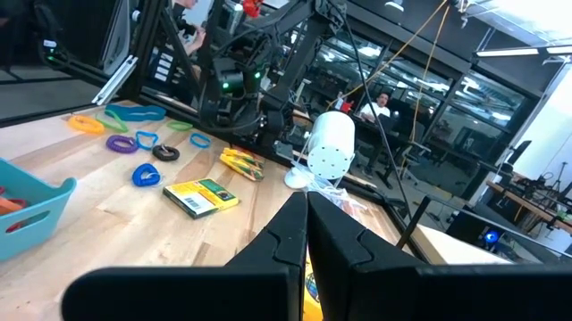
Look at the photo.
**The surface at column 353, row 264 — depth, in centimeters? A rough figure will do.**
6 centimeters

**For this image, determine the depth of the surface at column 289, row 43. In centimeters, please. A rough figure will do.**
66 centimeters

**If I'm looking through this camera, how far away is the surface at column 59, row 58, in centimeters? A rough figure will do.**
72 centimeters

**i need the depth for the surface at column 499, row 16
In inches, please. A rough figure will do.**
137 inches

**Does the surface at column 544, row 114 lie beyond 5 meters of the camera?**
no

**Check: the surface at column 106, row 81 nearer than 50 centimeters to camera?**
no

